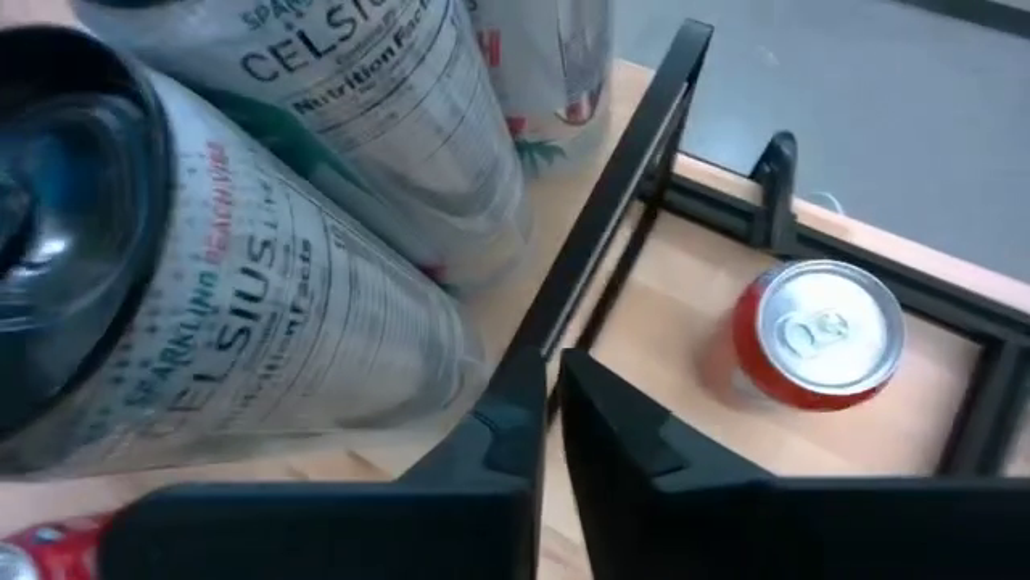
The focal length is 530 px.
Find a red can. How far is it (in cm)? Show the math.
Pixel: (816, 321)
Opposite edges: (815, 261), (815, 410)
Span in the image = 410 - 261 = 149 px
True span: about 6.0 cm
Distance from the camera = focal length * true span / span in the image = 530 * 6.0 / 149 = 21.3 cm
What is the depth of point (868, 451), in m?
0.298
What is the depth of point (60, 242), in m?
0.104
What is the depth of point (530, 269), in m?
0.350
